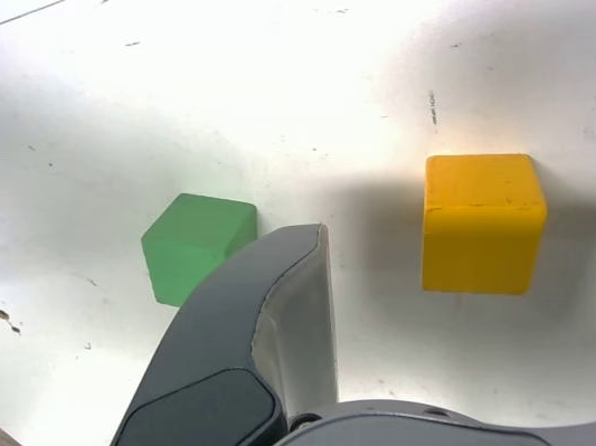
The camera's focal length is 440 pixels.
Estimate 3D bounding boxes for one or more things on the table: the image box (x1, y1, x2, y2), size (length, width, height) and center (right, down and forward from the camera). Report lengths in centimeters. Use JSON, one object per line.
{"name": "yellow cube", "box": [422, 154, 547, 294], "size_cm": [3.9, 3.9, 4.2], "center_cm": [7.0, -0.2, 17.0]}

